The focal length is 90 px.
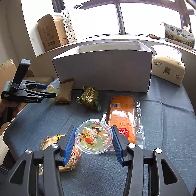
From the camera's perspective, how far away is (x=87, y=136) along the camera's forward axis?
106 millimetres

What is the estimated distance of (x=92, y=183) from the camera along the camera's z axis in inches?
3.93

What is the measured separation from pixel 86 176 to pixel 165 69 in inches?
15.17

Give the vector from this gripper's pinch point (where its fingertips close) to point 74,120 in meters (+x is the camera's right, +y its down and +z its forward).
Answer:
(-0.048, 0.008, 0.081)

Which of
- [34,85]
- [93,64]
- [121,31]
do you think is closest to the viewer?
[93,64]

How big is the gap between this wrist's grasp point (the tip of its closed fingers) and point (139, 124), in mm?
100

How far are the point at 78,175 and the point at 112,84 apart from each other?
9.24 inches

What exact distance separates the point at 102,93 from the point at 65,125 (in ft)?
0.448

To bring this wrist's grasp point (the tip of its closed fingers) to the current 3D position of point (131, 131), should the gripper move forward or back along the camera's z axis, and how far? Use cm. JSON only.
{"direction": "forward", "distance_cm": 2.6}

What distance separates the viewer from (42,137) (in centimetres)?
17.7

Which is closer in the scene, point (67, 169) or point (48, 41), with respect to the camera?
point (67, 169)

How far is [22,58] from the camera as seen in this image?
0.826 m

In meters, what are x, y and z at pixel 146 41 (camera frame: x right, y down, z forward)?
(0.242, -0.282, 0.349)

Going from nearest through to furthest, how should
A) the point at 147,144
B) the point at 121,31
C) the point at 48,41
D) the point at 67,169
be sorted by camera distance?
the point at 67,169 → the point at 147,144 → the point at 48,41 → the point at 121,31

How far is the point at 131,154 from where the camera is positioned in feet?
0.220

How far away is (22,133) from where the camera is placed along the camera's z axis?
7.43 inches

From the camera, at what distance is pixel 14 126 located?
0.213 m

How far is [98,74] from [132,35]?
0.860m

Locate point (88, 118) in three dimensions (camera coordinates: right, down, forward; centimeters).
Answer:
(-2.1, 4.7, 20.7)

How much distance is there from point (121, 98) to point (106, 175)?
0.171 m

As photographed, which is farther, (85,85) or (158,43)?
(158,43)

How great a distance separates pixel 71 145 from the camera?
3.34 inches

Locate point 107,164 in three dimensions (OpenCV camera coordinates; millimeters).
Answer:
(18, 109, 124)

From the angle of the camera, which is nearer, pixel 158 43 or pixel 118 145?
pixel 118 145

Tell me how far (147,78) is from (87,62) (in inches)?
6.40

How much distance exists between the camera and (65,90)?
273mm

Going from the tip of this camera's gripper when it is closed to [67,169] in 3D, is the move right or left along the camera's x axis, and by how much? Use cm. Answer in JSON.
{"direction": "left", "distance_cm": 4.2}
